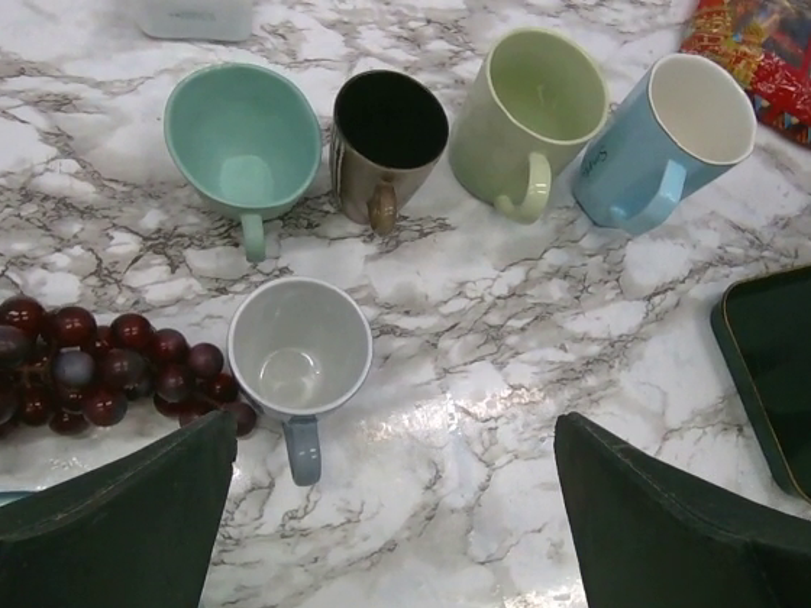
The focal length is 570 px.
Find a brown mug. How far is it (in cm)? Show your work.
Location: (390, 131)
Opposite edges: (334, 118), (427, 177)
Size in the image = √((427 - 334)² + (177 - 118)²) = 110 px
Physical size ≈ 6.3 cm
Distance from the camera = focal length · physical size / size in the image = 570 · 6.3 / 110 = 32.6 cm
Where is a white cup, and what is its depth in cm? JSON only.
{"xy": [300, 339], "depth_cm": 34.0}
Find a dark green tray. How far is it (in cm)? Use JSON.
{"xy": [795, 332], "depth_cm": 47.5}
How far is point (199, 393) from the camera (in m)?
0.32
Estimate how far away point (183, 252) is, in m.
0.35
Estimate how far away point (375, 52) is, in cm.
43.8
